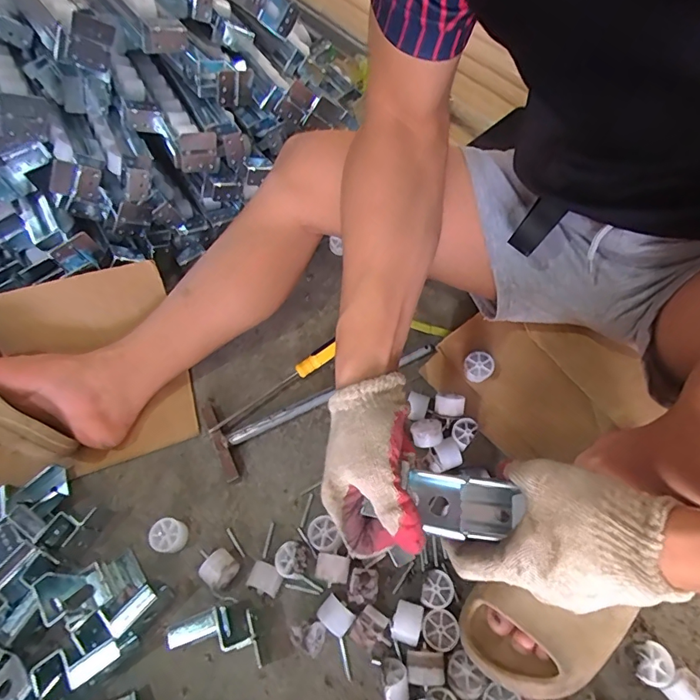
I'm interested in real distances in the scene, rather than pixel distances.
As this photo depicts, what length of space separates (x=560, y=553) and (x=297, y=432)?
0.35 m

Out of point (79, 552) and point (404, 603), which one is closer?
point (404, 603)

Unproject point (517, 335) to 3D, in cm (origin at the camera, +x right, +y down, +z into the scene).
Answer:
(21.4, -1.8, 57.6)

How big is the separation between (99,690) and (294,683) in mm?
192

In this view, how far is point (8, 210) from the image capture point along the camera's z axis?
62.9cm

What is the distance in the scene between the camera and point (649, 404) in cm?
50.2

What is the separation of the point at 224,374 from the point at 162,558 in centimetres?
23.2

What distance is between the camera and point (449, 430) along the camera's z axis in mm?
542

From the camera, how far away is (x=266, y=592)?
0.47m

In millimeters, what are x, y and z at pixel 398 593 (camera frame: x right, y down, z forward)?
(51, 252, 468)

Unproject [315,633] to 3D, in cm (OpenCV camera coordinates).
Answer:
(-3.4, 27.4, 43.5)

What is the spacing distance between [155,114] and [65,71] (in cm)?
11.2

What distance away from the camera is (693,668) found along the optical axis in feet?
1.38

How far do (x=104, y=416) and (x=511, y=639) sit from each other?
0.50 metres

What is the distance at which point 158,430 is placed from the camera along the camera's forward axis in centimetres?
58.4

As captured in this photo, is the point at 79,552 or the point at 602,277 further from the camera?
the point at 79,552

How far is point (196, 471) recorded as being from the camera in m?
0.55

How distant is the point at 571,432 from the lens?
51.4 centimetres

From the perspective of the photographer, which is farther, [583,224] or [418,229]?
[583,224]

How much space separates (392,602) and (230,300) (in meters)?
0.39

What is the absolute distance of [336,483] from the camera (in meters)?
0.33

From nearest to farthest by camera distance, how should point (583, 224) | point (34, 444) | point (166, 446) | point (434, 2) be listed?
point (434, 2) → point (583, 224) → point (34, 444) → point (166, 446)

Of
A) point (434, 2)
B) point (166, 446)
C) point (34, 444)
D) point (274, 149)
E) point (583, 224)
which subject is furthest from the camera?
point (274, 149)
